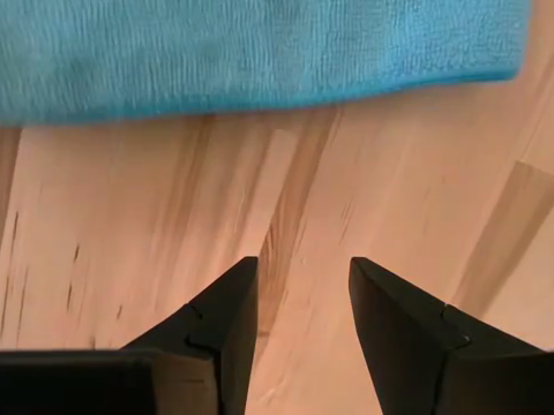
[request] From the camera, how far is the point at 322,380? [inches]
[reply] 6.5in or so.
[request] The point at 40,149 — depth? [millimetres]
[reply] 115mm from the camera.
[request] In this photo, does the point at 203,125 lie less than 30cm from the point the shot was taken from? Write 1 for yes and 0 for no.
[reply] 1
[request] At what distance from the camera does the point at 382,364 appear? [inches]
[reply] 3.3in, roughly.
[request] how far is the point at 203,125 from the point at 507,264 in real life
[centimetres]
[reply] Roughly 14.5cm in a straight line.
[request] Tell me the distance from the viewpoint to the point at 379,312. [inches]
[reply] Depth: 3.3in.
